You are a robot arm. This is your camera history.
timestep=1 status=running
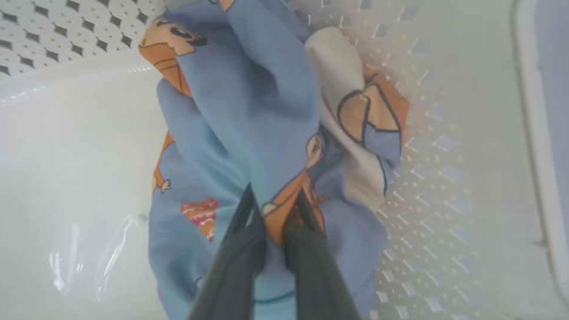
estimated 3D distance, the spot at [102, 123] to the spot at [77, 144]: 19 mm
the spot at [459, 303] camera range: 205 mm
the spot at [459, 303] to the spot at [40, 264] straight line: 271 mm
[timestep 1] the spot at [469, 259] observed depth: 203 mm
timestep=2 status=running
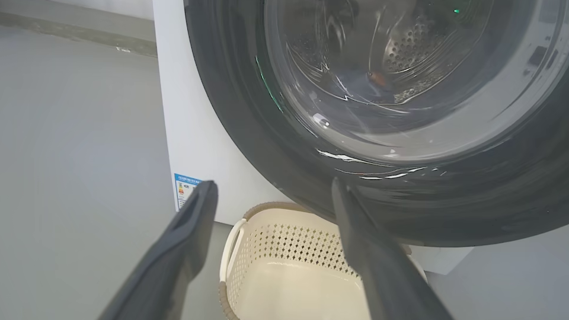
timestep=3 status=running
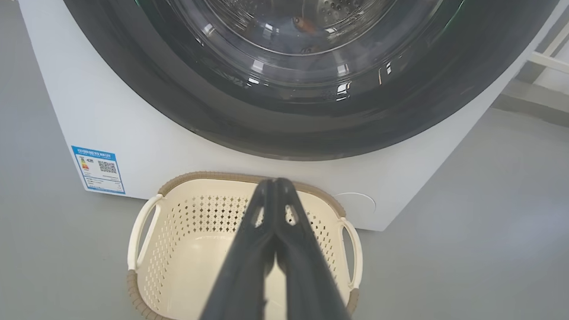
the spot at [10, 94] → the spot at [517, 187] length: 1343 mm
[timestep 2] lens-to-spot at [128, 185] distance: 666 mm
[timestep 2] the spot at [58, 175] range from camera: 650 mm
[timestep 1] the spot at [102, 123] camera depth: 167 mm
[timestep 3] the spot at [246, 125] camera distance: 359 mm
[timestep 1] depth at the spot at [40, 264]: 170 mm
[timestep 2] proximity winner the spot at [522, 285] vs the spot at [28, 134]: the spot at [522, 285]
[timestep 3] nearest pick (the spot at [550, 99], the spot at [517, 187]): the spot at [517, 187]
